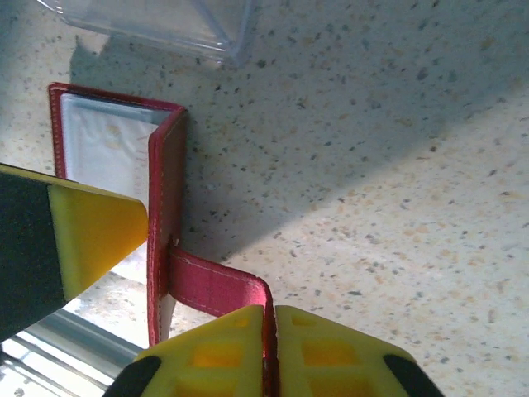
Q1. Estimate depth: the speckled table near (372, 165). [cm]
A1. 13.2 centimetres.

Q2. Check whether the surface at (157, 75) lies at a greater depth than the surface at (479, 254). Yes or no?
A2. Yes.

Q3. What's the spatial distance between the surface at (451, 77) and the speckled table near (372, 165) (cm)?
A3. 4.1 centimetres.

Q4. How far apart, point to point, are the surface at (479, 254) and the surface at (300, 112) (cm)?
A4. 9.1 centimetres.

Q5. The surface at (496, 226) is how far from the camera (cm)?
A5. 12.2 centimetres.

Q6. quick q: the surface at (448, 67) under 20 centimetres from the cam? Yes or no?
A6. Yes.

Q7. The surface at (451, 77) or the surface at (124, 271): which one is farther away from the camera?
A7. The surface at (124, 271).

